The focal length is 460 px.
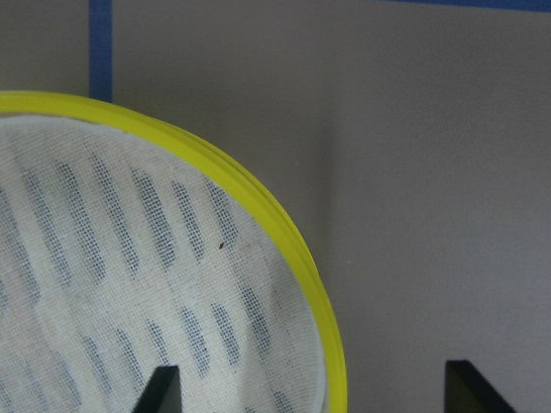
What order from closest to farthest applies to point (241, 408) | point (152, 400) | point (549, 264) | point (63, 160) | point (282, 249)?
1. point (152, 400)
2. point (282, 249)
3. point (63, 160)
4. point (241, 408)
5. point (549, 264)

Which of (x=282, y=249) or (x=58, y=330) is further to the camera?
(x=58, y=330)

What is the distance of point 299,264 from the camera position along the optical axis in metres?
0.16

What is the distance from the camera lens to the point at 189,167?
18.5cm

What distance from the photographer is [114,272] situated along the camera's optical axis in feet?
0.64

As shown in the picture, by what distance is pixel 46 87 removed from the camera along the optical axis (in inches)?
7.94

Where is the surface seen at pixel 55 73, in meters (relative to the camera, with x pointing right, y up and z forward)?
(-0.097, 0.058, 0.201)

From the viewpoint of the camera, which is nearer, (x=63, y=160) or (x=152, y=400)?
(x=152, y=400)

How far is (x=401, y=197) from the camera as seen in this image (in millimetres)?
215

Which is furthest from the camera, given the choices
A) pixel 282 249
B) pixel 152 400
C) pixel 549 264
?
pixel 549 264

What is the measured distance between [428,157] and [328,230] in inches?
2.28

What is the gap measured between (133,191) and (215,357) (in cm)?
7.9

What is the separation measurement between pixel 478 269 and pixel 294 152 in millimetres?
106

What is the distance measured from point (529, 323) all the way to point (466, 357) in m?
0.04

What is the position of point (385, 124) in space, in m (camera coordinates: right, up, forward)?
(0.051, 0.038, 0.211)

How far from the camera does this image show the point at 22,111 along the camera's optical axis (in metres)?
0.15

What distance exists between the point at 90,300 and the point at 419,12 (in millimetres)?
192

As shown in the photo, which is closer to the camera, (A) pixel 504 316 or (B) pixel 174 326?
(B) pixel 174 326

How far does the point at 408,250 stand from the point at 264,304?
0.07 m

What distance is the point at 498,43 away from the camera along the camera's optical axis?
209mm

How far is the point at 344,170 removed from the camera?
0.21 metres

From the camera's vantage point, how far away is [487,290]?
0.732 ft

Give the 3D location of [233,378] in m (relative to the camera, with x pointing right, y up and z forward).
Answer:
(-0.018, -0.075, 0.201)
